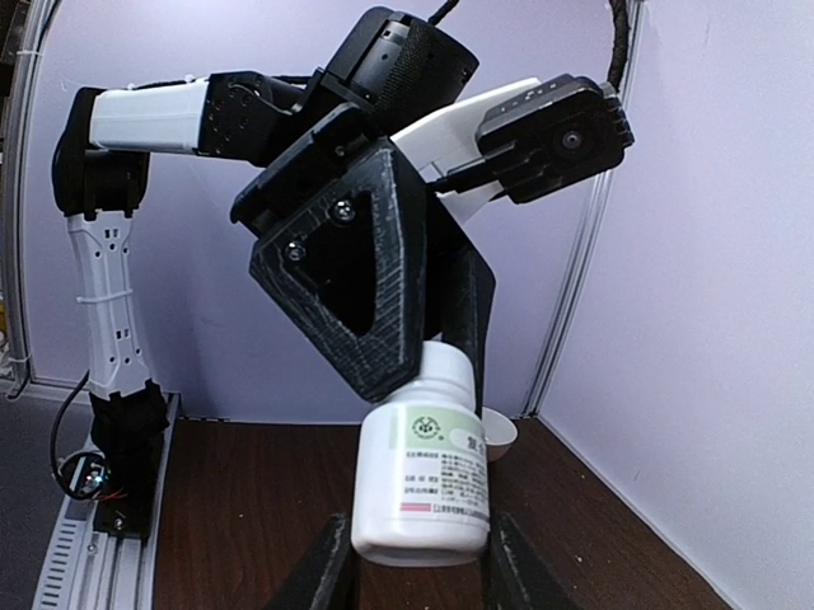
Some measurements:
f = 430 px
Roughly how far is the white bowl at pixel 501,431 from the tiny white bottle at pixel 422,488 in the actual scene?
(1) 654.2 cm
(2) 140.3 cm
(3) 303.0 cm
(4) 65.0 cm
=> (4) 65.0 cm
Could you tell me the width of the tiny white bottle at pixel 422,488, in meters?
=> 0.027 m
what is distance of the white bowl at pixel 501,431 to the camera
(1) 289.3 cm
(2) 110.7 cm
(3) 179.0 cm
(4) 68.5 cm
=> (4) 68.5 cm
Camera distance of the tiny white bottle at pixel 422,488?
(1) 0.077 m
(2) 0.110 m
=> (1) 0.077 m
